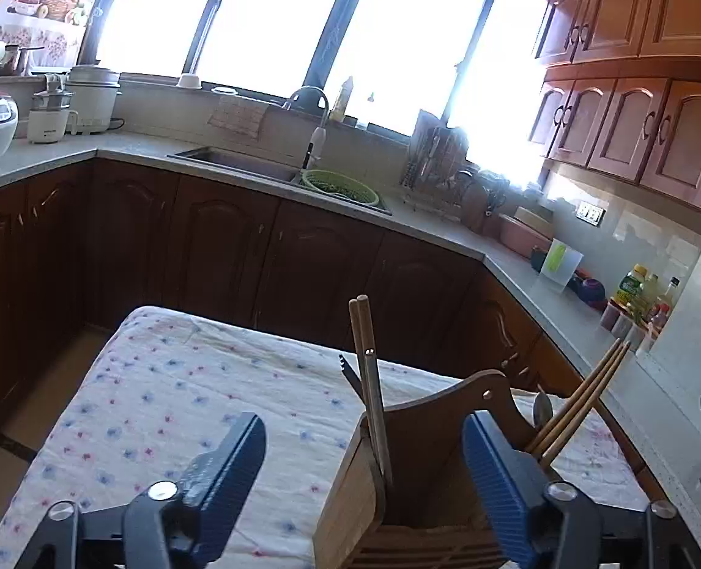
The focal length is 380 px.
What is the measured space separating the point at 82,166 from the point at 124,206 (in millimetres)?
223

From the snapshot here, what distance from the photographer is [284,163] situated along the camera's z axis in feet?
5.294

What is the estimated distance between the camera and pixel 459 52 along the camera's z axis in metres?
1.622

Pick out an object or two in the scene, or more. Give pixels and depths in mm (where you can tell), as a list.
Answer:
- metal utensil handle (375, 422): 166 mm
- grey countertop (441, 225)
- sink (239, 161)
- wooden utensil holder (410, 506)
- spoon (541, 407): 244 mm
- floral tablecloth (184, 409): 332 mm

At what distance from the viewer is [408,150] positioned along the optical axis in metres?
1.512

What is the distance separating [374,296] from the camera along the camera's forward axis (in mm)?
1320

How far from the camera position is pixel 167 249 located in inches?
47.61

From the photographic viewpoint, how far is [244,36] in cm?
156.0

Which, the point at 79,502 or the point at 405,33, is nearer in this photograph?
the point at 79,502

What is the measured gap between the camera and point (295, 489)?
0.964 ft

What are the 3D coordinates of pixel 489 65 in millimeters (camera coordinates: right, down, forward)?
(710, -1169, 1646)

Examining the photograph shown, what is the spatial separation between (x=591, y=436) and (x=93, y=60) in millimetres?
2548

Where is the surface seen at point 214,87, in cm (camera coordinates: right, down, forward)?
(-67.8, -99.9, 162.2)

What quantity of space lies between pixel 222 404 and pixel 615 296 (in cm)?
132.5

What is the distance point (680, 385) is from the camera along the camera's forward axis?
644mm

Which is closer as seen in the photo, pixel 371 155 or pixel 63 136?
pixel 63 136

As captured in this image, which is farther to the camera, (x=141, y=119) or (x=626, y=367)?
(x=141, y=119)

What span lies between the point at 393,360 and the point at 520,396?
0.896 m
